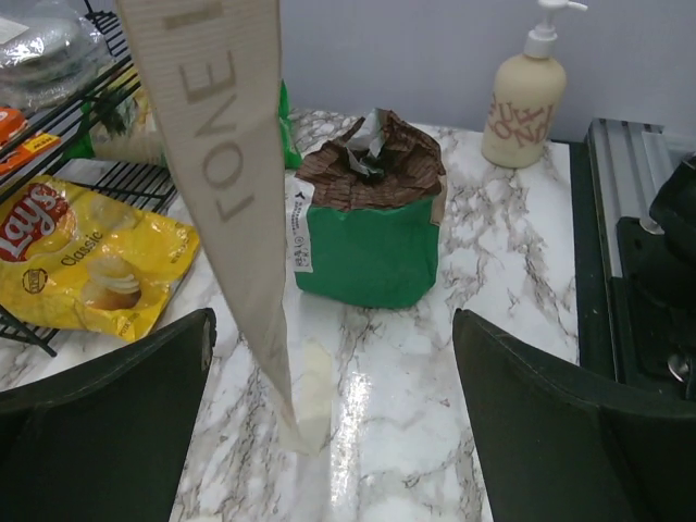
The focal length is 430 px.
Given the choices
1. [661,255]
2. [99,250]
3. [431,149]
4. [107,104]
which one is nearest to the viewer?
[431,149]

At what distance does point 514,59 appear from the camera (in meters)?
0.480

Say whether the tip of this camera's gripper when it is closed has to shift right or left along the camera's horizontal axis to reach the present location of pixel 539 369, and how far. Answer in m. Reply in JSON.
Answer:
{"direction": "right", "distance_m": 0.048}

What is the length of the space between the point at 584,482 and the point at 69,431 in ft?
0.287

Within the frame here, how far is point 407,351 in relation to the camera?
38.6 cm

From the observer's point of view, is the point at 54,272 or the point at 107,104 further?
the point at 107,104

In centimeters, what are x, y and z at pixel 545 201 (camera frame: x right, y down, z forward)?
(23.4, -7.8, 51.1)

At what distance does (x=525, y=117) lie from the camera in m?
0.495

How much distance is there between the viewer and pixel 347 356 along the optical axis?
386 mm

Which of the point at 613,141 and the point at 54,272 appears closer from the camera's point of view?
the point at 54,272

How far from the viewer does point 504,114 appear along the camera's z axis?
506 mm

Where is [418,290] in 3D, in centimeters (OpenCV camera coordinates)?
(6.4, 2.3, 40.6)

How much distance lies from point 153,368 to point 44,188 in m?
0.415

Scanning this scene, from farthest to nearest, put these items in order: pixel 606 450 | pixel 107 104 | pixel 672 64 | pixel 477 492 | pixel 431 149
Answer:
1. pixel 672 64
2. pixel 107 104
3. pixel 431 149
4. pixel 477 492
5. pixel 606 450

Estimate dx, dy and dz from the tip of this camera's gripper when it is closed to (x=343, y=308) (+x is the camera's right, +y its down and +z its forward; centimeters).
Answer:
(-0.1, 2.2, 27.0)

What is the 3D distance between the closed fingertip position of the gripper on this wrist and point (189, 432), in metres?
0.057

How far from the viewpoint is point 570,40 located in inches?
21.26

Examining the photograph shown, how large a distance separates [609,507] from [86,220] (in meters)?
0.486

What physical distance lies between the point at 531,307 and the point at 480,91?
13.95 inches

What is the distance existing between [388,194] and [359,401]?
0.175 m

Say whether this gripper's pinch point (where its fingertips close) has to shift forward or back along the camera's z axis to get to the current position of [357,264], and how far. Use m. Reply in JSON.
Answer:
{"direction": "forward", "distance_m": 0.219}

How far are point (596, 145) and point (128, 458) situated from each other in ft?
2.145

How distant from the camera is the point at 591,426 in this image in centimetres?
6.6

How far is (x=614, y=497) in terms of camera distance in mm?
63

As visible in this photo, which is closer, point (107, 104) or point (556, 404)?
point (556, 404)

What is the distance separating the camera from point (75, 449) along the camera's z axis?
0.076m

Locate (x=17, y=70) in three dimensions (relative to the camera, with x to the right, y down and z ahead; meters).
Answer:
(-0.294, -0.173, 0.372)
